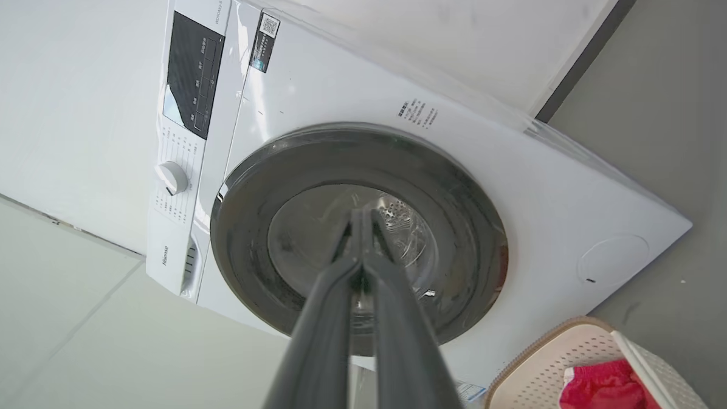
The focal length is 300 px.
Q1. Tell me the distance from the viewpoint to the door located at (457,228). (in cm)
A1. The camera is 44.9 cm from the door located at (457,228).

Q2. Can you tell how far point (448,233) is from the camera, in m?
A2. I'd estimate 0.462 m.

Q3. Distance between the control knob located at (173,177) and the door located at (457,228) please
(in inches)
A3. 18.0 in or so.

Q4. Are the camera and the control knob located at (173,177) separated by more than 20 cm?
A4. yes

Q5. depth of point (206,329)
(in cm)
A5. Somewhere near 118.7 cm.

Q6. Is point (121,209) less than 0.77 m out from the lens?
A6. no

